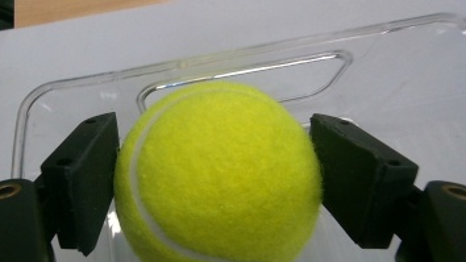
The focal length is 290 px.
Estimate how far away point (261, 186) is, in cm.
6.4
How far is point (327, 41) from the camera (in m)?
0.104
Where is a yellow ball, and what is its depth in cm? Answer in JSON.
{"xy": [217, 184], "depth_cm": 6.2}
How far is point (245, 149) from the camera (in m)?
0.065
